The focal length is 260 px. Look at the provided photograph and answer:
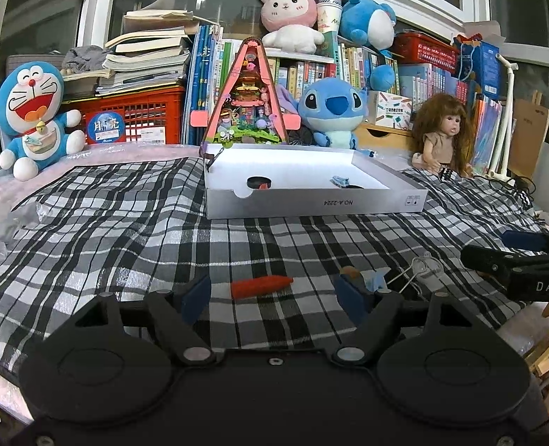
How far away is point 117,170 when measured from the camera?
38.4 cm

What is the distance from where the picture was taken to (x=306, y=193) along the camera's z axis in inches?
11.12

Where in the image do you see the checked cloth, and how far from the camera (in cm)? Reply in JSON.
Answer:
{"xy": [137, 222], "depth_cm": 25.0}

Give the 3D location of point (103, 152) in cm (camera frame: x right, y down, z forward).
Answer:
(-36.2, -14.6, 45.4)

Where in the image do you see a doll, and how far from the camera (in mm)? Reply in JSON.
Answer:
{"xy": [445, 133], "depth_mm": 556}

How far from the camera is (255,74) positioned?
0.448 m

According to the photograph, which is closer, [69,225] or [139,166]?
[69,225]

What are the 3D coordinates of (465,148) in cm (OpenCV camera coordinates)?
(52.1, -19.8, 55.5)

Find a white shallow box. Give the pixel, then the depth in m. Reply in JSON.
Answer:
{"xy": [312, 203], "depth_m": 0.291}

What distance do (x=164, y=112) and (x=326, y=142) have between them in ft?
1.194

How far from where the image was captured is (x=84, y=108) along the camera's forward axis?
0.455 metres

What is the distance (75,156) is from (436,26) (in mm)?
1231

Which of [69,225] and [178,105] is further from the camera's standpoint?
[178,105]

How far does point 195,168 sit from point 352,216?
248mm

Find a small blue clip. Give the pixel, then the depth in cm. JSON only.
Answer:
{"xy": [340, 181], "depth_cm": 38.7}

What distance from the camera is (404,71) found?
0.642 meters

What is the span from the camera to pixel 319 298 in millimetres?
187

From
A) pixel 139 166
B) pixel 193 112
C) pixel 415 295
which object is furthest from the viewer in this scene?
pixel 193 112

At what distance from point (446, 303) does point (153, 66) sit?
2.015 feet

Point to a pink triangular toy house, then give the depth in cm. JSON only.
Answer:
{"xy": [249, 95], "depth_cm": 47.2}

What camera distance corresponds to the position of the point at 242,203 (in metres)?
0.270

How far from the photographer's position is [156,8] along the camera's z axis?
414mm
